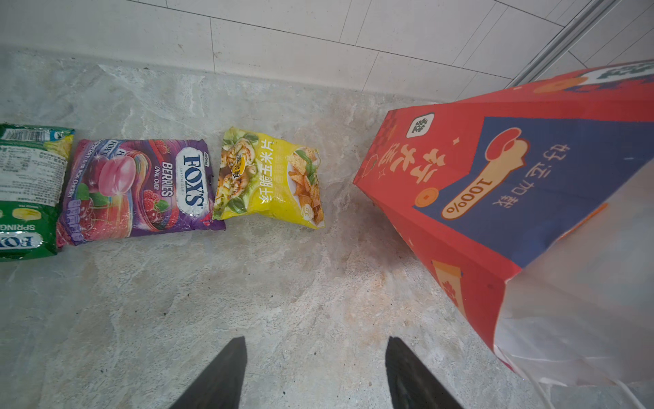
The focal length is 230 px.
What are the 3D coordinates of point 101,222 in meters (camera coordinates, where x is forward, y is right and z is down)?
(0.235, -0.222, 0.005)

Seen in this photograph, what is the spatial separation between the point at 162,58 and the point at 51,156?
0.261m

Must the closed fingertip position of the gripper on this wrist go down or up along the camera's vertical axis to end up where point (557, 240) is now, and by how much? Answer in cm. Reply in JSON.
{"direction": "up", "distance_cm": 4.0}

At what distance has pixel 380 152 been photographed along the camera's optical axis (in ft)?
0.977

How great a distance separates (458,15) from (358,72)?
22.6cm

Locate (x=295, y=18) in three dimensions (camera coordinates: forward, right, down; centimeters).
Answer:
(41.4, -3.7, -33.7)

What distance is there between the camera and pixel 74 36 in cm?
35.9

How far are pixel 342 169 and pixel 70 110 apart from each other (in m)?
0.400

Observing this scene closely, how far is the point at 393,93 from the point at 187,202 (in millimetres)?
568

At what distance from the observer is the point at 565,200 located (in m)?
0.125

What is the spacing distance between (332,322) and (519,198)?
215 mm

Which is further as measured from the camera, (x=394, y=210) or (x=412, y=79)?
(x=412, y=79)

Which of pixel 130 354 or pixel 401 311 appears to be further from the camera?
pixel 401 311

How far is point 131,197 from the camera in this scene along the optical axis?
0.250 m

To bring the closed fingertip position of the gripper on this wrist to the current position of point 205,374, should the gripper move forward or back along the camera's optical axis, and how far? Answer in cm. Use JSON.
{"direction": "back", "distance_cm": 2.4}

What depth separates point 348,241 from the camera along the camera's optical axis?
1.102 feet

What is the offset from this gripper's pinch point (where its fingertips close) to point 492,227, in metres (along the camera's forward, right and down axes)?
(0.053, 0.115, -0.045)

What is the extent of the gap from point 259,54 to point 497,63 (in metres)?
0.625

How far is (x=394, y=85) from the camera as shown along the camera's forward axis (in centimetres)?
58.5

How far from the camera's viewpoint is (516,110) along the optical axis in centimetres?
16.5

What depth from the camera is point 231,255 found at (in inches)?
11.06

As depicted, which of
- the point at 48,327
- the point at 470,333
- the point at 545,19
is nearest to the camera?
the point at 48,327

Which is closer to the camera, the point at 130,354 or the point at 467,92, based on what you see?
the point at 130,354

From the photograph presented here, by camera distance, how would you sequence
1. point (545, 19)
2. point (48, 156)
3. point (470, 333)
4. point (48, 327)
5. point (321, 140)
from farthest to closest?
point (545, 19) → point (321, 140) → point (470, 333) → point (48, 156) → point (48, 327)

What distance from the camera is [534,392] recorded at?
311mm

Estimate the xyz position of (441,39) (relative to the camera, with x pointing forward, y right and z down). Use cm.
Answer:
(51.6, 28.5, -37.7)

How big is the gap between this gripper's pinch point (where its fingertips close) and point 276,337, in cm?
17.8
